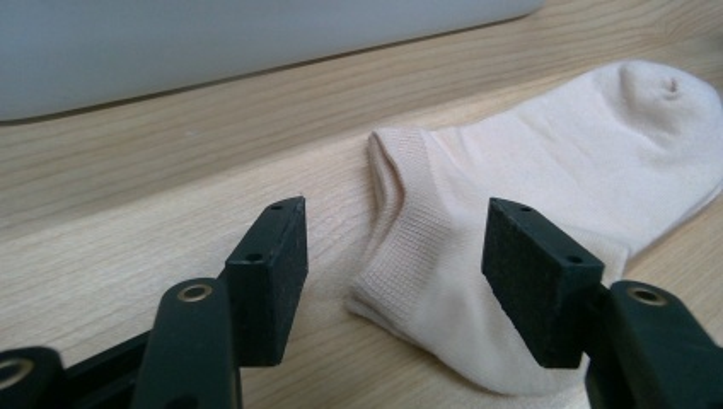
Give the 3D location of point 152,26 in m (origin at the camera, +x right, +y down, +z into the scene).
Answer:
(-0.069, -0.059, 0.121)

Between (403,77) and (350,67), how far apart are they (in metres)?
0.025

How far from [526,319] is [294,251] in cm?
5.2

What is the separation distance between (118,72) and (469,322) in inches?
5.73

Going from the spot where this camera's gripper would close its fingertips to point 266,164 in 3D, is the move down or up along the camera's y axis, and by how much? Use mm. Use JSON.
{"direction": "up", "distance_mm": 22}

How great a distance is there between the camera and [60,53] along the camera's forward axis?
0.381 feet

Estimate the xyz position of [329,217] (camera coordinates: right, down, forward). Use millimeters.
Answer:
(-11, 4, 129)

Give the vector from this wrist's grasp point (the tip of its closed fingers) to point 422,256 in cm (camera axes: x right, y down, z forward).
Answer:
(1.0, 0.9, 0.4)

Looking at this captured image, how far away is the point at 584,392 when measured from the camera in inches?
3.84

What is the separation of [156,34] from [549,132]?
6.33 inches

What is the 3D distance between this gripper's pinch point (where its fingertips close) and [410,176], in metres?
0.022

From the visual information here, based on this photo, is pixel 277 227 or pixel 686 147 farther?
pixel 686 147

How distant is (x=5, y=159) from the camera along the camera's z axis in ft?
0.396

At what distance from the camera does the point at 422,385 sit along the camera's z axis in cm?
10.6

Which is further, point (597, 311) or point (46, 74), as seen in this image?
point (46, 74)

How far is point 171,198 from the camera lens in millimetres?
123

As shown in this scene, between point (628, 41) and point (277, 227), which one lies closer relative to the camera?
point (277, 227)

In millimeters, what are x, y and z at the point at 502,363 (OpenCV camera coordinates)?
(42, 48, 110)

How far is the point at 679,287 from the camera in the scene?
0.138m

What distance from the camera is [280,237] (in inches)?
3.02

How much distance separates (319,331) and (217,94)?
102 millimetres

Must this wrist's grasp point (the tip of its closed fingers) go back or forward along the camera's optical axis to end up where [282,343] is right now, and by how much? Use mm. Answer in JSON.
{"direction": "back", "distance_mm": 40}

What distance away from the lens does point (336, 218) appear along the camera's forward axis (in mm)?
130

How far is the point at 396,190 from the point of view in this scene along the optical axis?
0.125 meters

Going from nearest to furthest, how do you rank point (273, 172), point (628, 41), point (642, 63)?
point (273, 172) < point (642, 63) < point (628, 41)

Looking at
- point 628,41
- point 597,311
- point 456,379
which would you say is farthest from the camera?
point 628,41

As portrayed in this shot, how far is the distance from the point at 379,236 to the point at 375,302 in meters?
0.023
